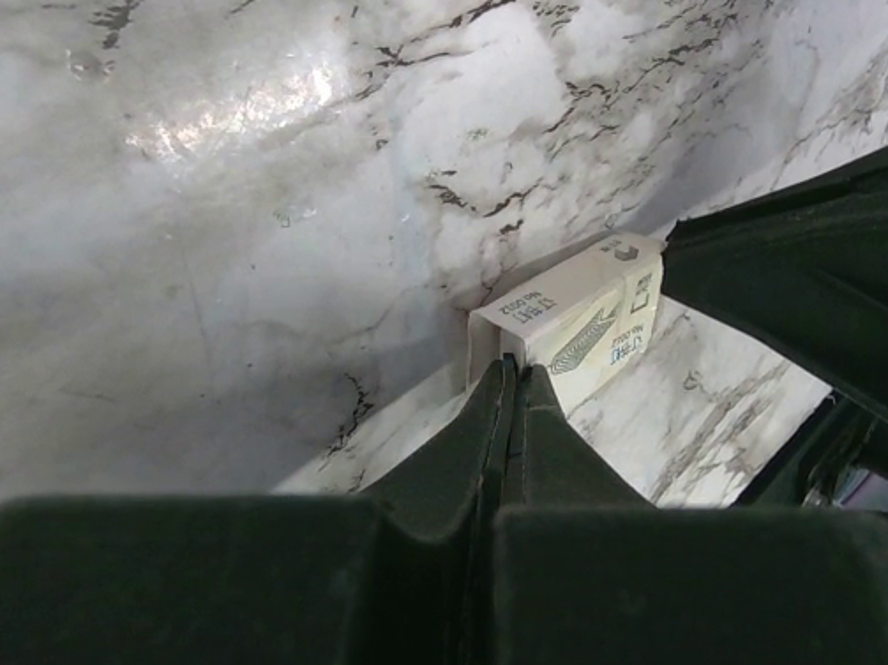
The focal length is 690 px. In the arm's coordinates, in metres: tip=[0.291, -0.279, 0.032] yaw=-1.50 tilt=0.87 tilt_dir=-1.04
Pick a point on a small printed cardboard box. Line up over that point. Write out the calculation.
Small printed cardboard box: pixel (581, 318)
Where the gripper would land: (467, 347)
Error right in the image ≈ 0.018 m
Error up in the image ≈ 0.009 m
Image right, in the arm's axes = (cos(yaw), sin(yaw)) = (cos(-1.50), sin(-1.50)) = (0.071, -0.997)
Image up, in the arm's axes = (-sin(yaw), cos(yaw)) = (0.997, 0.071)
Move = error right × image right + error up × image up = 0.018 × (0.071, -0.997) + 0.009 × (0.997, 0.071) = (0.010, -0.017) m
Goal = tip + move = (0.291, -0.279) + (0.010, -0.017) = (0.301, -0.296) m
Distance to move = √(0.010² + (-0.017)²) = 0.01972 m
Lined up already (within 0.02 m)? 0.01972 < 0.02, so yes
